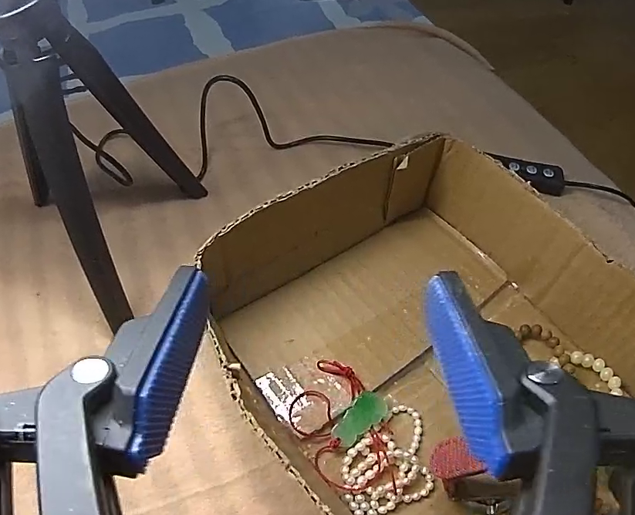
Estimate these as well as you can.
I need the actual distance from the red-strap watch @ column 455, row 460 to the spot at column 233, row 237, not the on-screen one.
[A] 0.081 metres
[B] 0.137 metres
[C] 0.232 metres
B

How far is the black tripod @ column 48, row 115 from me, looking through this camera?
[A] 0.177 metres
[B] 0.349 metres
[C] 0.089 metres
A

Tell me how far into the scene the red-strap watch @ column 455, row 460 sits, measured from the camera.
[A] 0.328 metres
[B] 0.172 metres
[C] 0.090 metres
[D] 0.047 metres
B

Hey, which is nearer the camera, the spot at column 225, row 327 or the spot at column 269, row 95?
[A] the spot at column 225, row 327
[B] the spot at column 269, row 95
A

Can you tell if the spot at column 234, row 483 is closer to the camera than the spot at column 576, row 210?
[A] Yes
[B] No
A

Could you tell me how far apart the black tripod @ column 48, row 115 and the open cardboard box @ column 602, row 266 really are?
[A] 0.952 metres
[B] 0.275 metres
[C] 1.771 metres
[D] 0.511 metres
B

